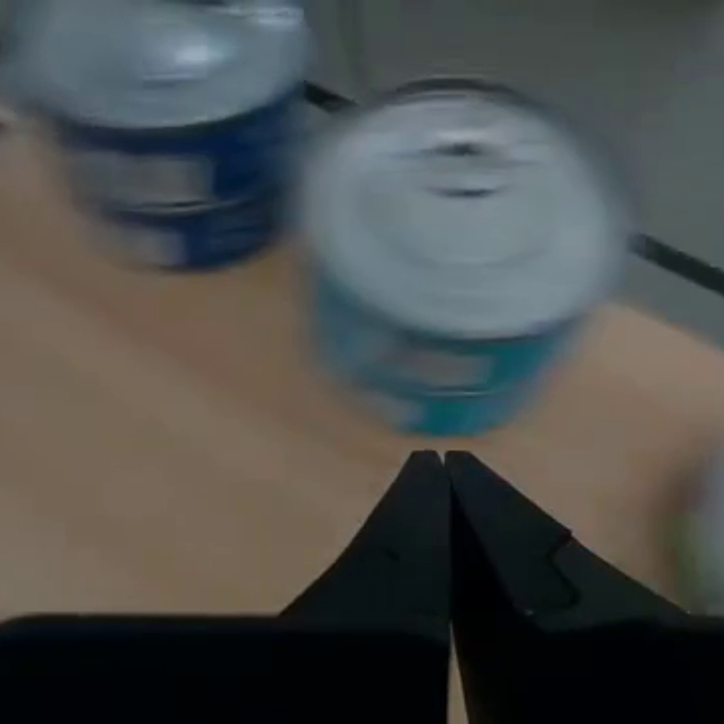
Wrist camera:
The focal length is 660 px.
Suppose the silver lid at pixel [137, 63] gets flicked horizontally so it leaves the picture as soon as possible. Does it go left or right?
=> left
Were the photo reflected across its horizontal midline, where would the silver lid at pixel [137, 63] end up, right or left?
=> left
